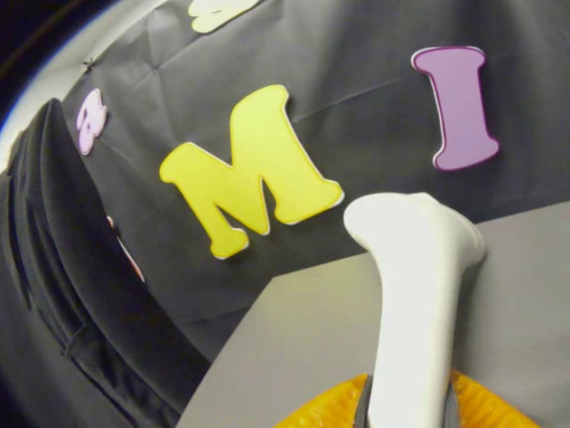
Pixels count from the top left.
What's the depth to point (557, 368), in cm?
6.6 centimeters.
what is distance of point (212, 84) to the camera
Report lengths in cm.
58.5 centimeters.
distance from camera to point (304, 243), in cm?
63.9 centimeters.
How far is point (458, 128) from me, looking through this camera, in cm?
42.5 centimeters.
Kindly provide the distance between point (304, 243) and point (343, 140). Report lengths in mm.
265 millimeters.
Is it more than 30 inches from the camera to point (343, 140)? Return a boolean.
False
